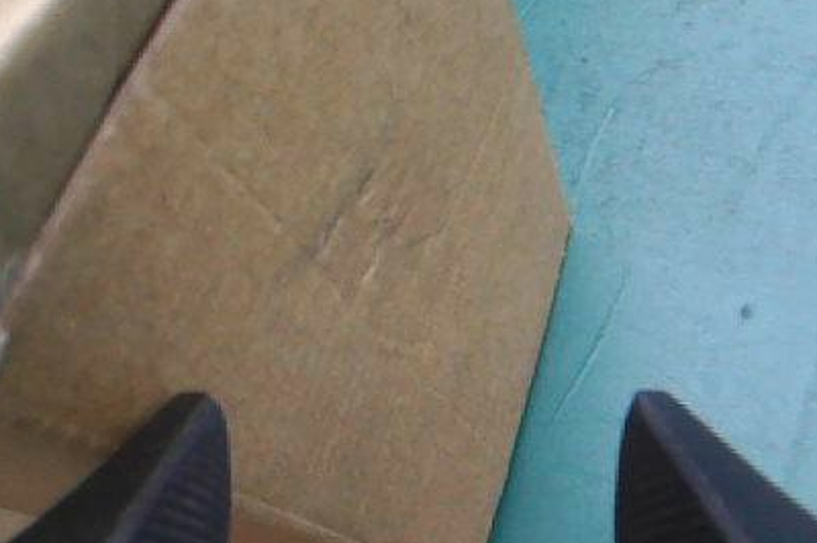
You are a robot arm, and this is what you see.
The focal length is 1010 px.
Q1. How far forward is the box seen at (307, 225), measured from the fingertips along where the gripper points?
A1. That'd be 25mm.

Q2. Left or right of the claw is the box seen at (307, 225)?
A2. Looks like left.

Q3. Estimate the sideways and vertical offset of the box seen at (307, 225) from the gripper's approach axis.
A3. The gripper should go 14mm left and 21mm up.

